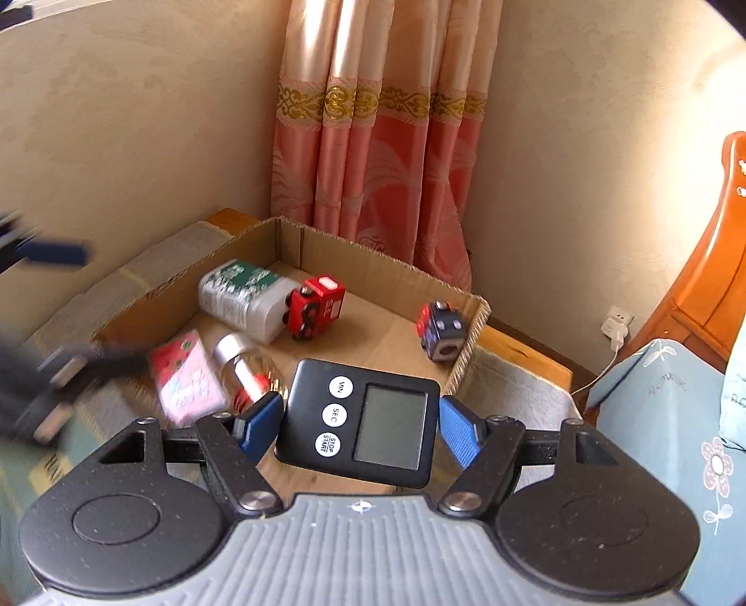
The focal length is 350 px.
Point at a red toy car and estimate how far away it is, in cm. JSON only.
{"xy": [317, 308], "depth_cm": 30.2}
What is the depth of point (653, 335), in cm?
65.8
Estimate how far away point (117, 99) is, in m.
0.265
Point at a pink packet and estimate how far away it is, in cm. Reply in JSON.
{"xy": [187, 378], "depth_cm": 26.1}
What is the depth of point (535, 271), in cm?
95.6
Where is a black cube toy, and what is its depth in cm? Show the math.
Pixel: (441, 331)
Edges: (428, 357), (452, 308)
Size in the image = √((452 − 428)² + (357 − 308)²) = 55 px
Real size ≈ 5.0 cm
Distance from the camera = focal length × real size / size in the image = 350 × 5.0 / 55 = 31.8 cm
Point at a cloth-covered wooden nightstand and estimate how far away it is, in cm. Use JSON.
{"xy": [522, 368], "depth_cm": 34.9}
